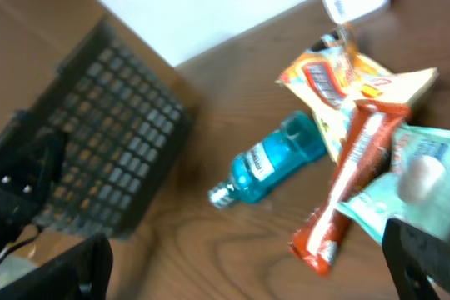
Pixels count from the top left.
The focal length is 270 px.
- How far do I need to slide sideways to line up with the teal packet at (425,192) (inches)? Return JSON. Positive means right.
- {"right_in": 6}
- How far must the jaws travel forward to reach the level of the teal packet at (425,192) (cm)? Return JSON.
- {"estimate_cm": 10}
